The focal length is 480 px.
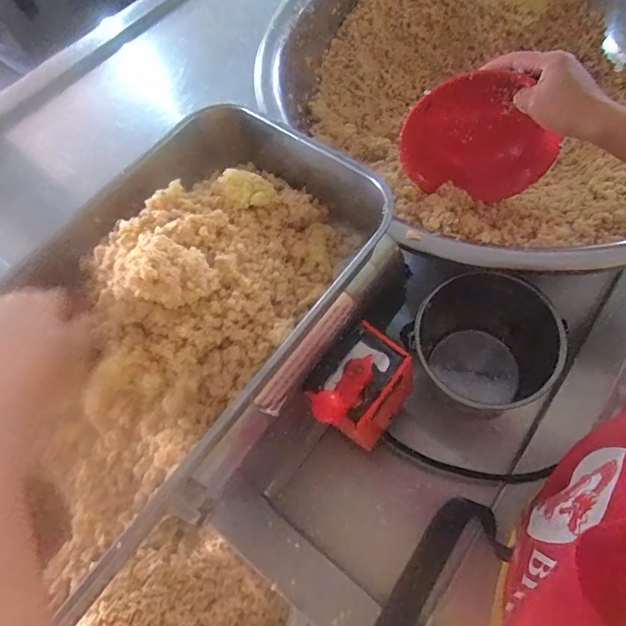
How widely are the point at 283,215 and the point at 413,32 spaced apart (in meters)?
0.522

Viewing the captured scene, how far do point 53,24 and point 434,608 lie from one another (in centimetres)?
217.4

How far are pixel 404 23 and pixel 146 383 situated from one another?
26.46 inches

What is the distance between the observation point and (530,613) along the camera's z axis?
284mm

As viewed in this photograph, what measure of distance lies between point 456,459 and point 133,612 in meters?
0.410

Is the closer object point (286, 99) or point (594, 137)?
point (594, 137)

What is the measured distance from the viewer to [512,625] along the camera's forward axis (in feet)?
0.952

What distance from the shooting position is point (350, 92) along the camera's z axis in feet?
2.267

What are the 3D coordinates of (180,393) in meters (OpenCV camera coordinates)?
(-0.082, 0.048, 0.326)

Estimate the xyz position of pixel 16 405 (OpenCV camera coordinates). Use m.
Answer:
(-0.150, 0.045, 0.275)

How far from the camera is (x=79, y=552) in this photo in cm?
30.1

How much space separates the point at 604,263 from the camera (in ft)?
1.305

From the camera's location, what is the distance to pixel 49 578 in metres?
0.302

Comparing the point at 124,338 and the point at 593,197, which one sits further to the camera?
the point at 593,197

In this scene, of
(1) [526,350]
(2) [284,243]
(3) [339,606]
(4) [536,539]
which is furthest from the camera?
(1) [526,350]

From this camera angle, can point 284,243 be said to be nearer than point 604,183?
Yes

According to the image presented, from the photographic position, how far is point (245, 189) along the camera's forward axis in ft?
1.210

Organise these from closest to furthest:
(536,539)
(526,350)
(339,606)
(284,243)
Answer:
1. (536,539)
2. (284,243)
3. (339,606)
4. (526,350)

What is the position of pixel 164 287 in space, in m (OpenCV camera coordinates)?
(-0.089, -0.017, 0.306)

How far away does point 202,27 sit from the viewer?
88.3 cm

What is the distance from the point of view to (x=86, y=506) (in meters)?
0.310

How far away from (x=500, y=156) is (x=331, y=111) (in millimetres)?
262

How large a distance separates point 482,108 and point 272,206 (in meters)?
0.286
